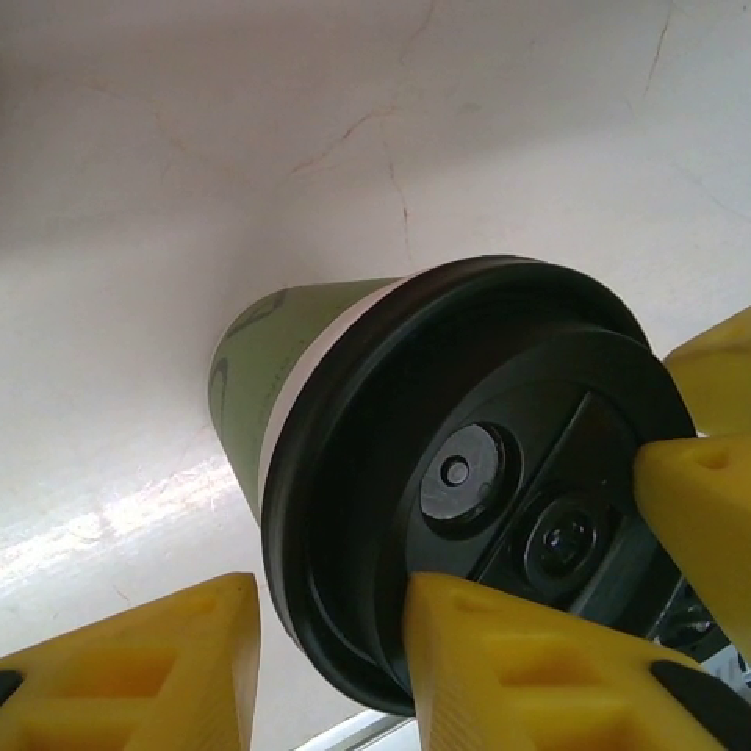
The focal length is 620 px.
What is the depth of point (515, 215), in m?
0.238
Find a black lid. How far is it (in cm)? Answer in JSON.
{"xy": [463, 437], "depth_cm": 9.6}
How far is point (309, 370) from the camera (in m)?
0.103
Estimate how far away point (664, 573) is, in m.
0.113
